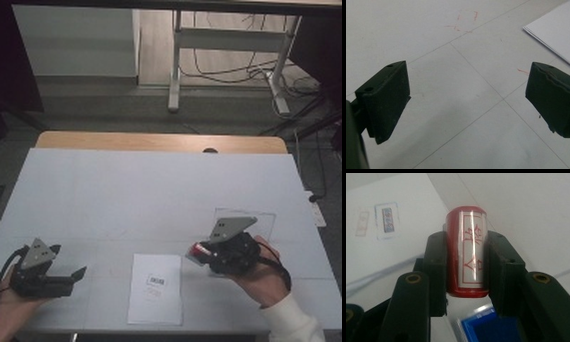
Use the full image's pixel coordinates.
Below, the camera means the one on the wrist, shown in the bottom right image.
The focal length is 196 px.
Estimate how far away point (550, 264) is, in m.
0.205
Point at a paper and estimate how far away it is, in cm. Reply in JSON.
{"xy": [354, 244], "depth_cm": 19.0}
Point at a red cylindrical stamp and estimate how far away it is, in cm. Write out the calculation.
Position in the image: (466, 249)
Edge pixels: (466, 206), (468, 297)
Size in pixels = √((468 − 466)² + (297 − 206)²) = 91 px
Actual size ≈ 4.4 cm
Depth = focal length × actual size / size in pixels = 196 × 4.4 / 91 = 9.5 cm
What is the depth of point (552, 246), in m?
0.214
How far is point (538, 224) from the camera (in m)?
0.224
